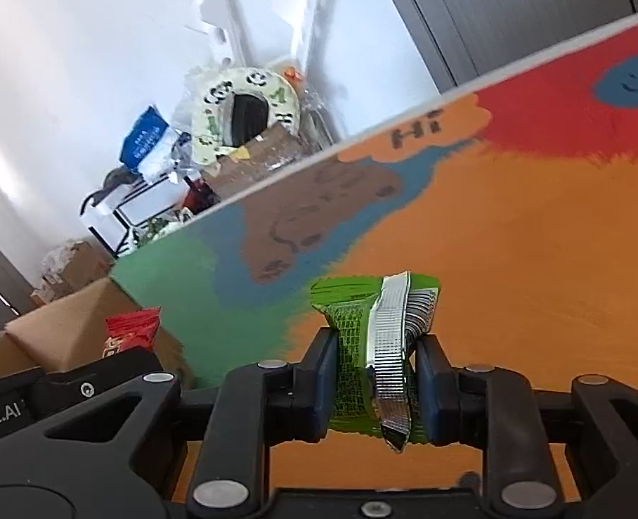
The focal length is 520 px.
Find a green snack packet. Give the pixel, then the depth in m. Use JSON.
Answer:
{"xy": [354, 359], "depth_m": 0.119}

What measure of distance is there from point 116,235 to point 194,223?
1882mm

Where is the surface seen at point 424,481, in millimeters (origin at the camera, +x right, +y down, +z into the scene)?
(45, 100, 217)

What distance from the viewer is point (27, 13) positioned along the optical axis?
5.902 feet

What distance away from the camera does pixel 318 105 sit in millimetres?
1792

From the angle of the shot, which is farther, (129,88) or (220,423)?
(129,88)

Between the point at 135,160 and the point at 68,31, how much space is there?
2.053 feet

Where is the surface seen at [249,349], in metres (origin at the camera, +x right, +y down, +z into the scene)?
(-0.050, 0.064, 0.365)

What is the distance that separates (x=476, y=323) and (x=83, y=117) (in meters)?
2.244

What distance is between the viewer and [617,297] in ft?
0.738

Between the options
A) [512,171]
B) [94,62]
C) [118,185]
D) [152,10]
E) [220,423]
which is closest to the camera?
[220,423]

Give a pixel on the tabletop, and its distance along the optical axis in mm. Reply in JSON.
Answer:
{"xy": [607, 260], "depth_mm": 244}

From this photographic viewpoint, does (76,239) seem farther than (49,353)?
Yes

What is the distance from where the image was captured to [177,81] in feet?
6.385

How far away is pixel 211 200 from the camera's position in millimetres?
2096

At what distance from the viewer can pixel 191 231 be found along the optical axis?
595 millimetres

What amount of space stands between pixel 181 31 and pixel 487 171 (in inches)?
69.85

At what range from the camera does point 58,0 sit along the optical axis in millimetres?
1757

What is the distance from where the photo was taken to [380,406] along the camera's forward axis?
0.374 feet
